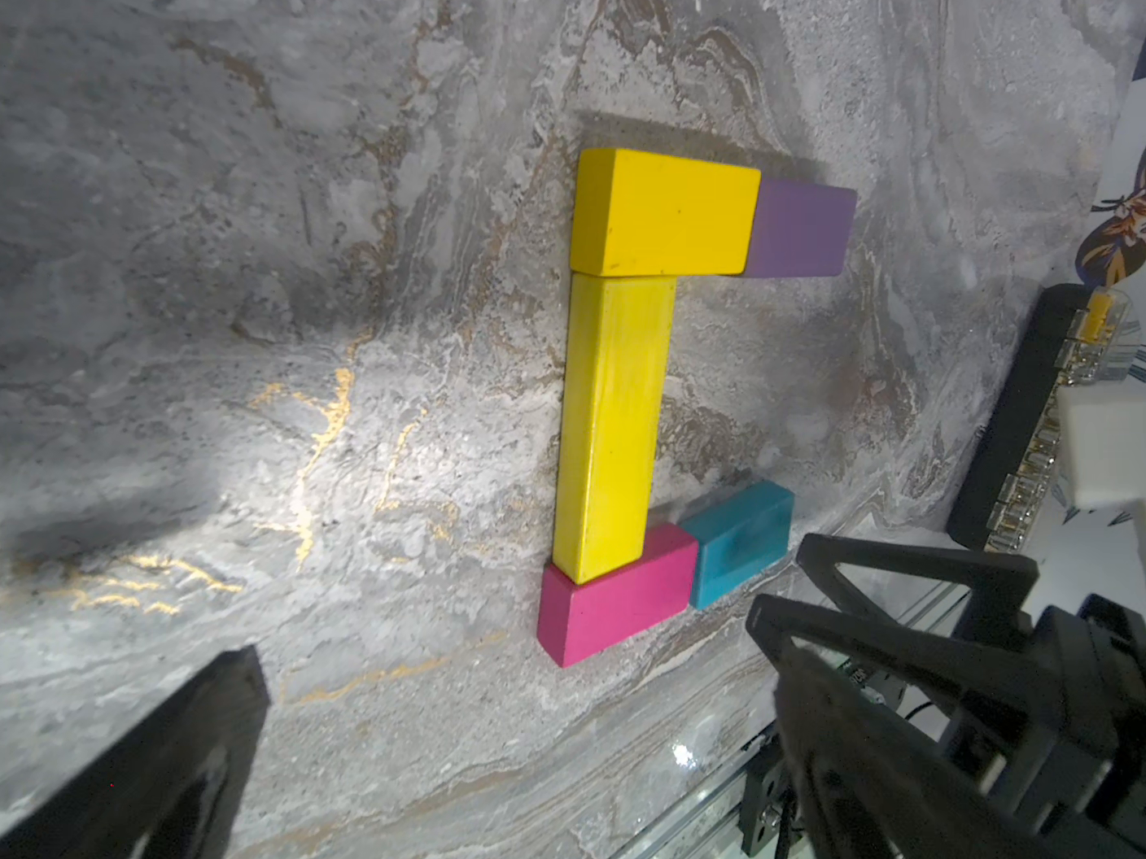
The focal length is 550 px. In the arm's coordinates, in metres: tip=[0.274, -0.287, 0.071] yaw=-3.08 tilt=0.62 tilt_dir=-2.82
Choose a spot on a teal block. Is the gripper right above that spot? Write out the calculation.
Teal block: at (739, 531)
Where the gripper would land: (389, 520)
Gap right in the picture ≈ 0.135 m
Gap up in the picture ≈ -0.044 m
Picture right, in the arm's axes = (cos(yaw), sin(yaw)) = (cos(-3.08), sin(-3.08)) = (-0.998, -0.062)
Picture up, in the arm's axes = (-sin(yaw), cos(yaw)) = (0.062, -0.998)
Move = gap right · picture right + gap up · picture up = 0.135 · (-0.998, -0.062) + (-0.044) · (0.062, -0.998) = (-0.137, 0.036) m
Goal = tip + move = (0.274, -0.287) + (-0.137, 0.036) = (0.137, -0.251) m
Length of the move = √((-0.137)² + 0.036²) = 0.142 m
Lined up (within 0.02 m)? 0.142 ≥ 0.02, so no
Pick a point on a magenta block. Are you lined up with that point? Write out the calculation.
Magenta block: at (598, 612)
Where the gripper would land: (389, 520)
Gap right in the picture ≈ 0.062 m
Gap up in the picture ≈ -0.047 m
Picture right, in the arm's axes = (cos(yaw), sin(yaw)) = (cos(-3.08), sin(-3.08)) = (-0.998, -0.062)
Picture up, in the arm's axes = (-sin(yaw), cos(yaw)) = (0.062, -0.998)
Move = gap right · picture right + gap up · picture up = 0.062 · (-0.998, -0.062) + (-0.047) · (0.062, -0.998) = (-0.065, 0.043) m
Goal = tip + move = (0.274, -0.287) + (-0.065, 0.043) = (0.209, -0.244) m
Length of the move = √((-0.065)² + 0.043²) = 0.078 m
Lined up (within 0.02 m)? 0.078 ≥ 0.02, so no
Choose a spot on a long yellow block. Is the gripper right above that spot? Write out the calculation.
Long yellow block: at (620, 311)
Where the gripper would land: (389, 520)
Gap right in the picture ≈ 0.064 m
Gap up in the picture ≈ 0.047 m
Picture right, in the arm's axes = (cos(yaw), sin(yaw)) = (cos(-3.08), sin(-3.08)) = (-0.998, -0.062)
Picture up, in the arm's axes = (-sin(yaw), cos(yaw)) = (0.062, -0.998)
Move = gap right · picture right + gap up · picture up = 0.064 · (-0.998, -0.062) + 0.047 · (0.062, -0.998) = (-0.061, -0.051) m
Goal = tip + move = (0.274, -0.287) + (-0.061, -0.051) = (0.213, -0.338) m
Length of the move = √((-0.061)² + (-0.051)²) = 0.080 m
Lined up (within 0.02 m)? 0.080 ≥ 0.02, so no
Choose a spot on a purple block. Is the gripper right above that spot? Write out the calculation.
Purple block: at (804, 215)
Where the gripper would land: (389, 520)
Gap right in the picture ≈ 0.144 m
Gap up in the picture ≈ 0.067 m
Picture right, in the arm's axes = (cos(yaw), sin(yaw)) = (cos(-3.08), sin(-3.08)) = (-0.998, -0.062)
Picture up, in the arm's axes = (-sin(yaw), cos(yaw)) = (0.062, -0.998)
Move = gap right · picture right + gap up · picture up = 0.144 · (-0.998, -0.062) + 0.067 · (0.062, -0.998) = (-0.140, -0.076) m
Goal = tip + move = (0.274, -0.287) + (-0.140, -0.076) = (0.134, -0.363) m
Length of the move = √((-0.140)² + (-0.076)²) = 0.159 m
Lined up (within 0.02 m)? 0.159 ≥ 0.02, so no
